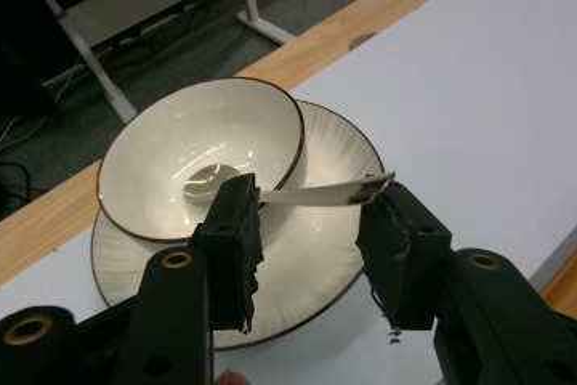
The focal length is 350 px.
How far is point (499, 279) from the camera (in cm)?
6.4
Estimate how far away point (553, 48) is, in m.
0.282
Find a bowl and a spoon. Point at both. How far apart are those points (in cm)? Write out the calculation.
Bowl: at (228, 121), depth ≈ 22.4 cm
Spoon: at (210, 177), depth ≈ 22.4 cm
Difference in the image plane ≈ 3.8 cm
Depth difference = 22.4 − 22.4 = 0.0 cm
Straight-line distance = √(difference in the image plane² + depth difference²) = √(3.8² + 0.0²) = 3.8 cm
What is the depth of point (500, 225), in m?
0.201
